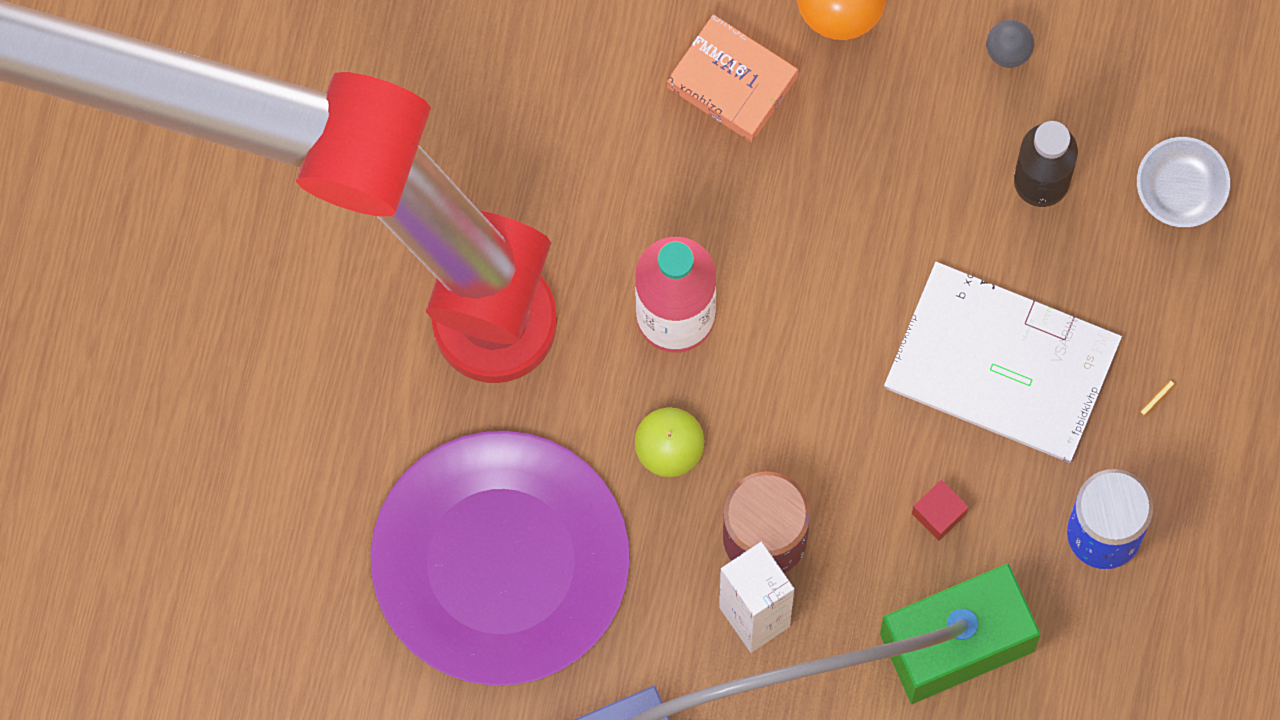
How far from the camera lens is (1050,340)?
499.6 centimetres

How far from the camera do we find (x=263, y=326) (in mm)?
5015

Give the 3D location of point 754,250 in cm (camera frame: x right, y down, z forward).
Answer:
(10.1, -9.7, 502.7)

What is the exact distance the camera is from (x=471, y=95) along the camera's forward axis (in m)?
5.06

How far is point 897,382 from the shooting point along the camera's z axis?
196.41 inches

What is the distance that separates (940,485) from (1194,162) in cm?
37.7

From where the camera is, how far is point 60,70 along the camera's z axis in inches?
178.98

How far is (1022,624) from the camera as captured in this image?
4858mm

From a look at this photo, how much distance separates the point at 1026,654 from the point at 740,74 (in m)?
0.57

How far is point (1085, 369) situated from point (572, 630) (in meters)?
0.51

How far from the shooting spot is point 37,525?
4.98m

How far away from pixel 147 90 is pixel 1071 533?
93.7 cm

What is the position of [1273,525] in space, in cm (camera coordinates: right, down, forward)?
(55.4, 14.5, 497.0)

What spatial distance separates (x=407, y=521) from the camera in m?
4.96
